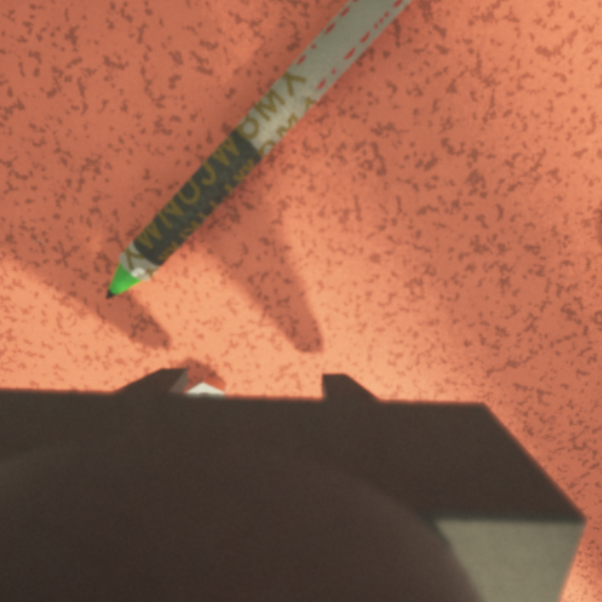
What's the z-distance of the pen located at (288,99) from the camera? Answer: Depth: 10.7 centimetres.
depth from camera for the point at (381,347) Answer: Roughly 13.4 centimetres from the viewpoint.
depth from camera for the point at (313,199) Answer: Looks like 12.3 centimetres.
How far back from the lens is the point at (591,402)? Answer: Close to 14.0 centimetres.
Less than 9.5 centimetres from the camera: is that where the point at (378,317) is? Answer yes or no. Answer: No
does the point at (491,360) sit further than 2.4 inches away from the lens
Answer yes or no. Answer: Yes
